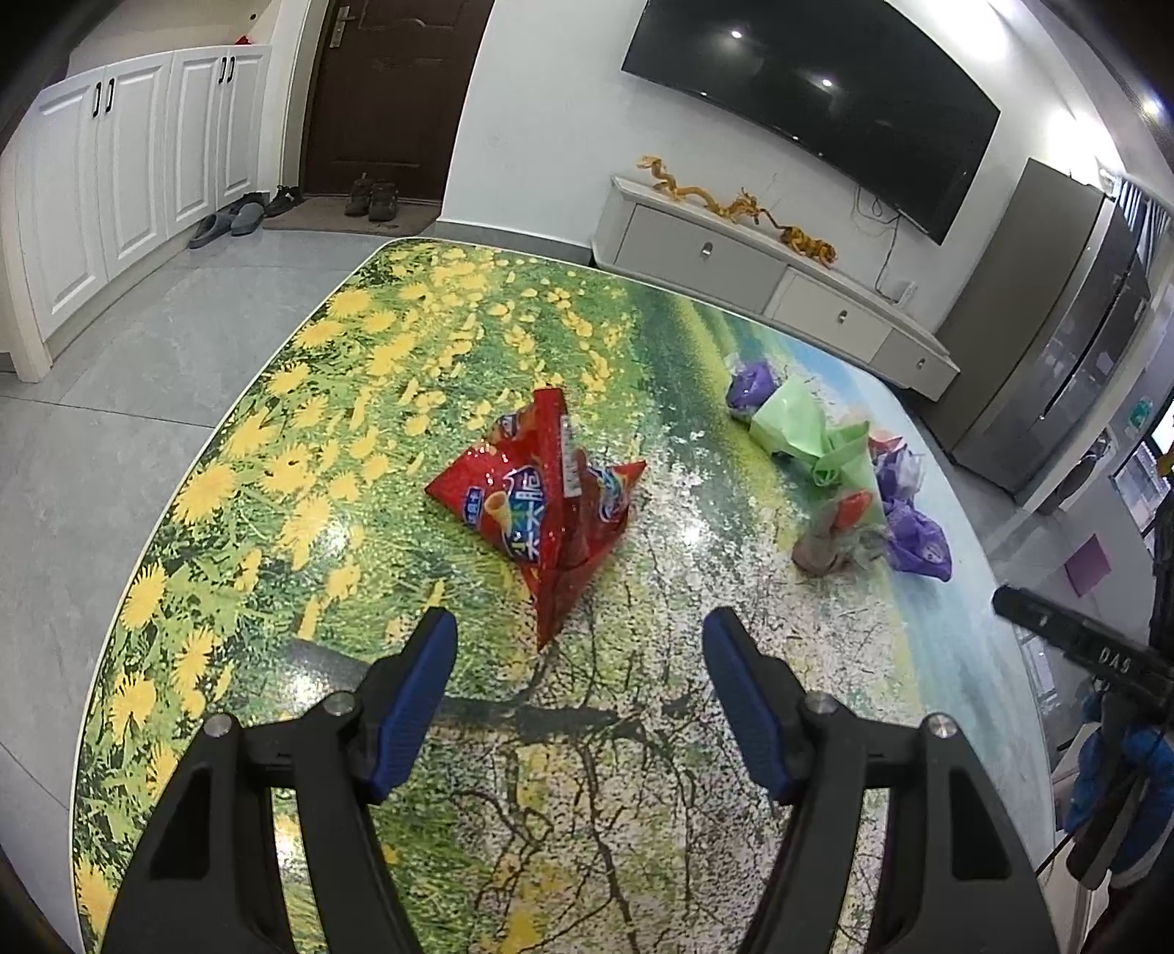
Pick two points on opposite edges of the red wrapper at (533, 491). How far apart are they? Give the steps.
Actual span ≈ 6.3 cm
Edges: (485, 439), (599, 564)
Apparent span = sqrt((599 - 485)^2 + (564 - 439)^2) = 169 px
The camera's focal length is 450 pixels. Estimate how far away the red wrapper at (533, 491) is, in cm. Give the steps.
Distance = focal length * actual span / apparent span = 450 * 6.3 / 169 = 16.8 cm
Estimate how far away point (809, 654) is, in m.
0.18
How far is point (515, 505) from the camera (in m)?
0.16
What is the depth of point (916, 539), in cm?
22.4
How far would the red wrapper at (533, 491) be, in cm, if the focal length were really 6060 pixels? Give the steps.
Distance = focal length * actual span / apparent span = 6060 * 6.3 / 169 = 225.9 cm
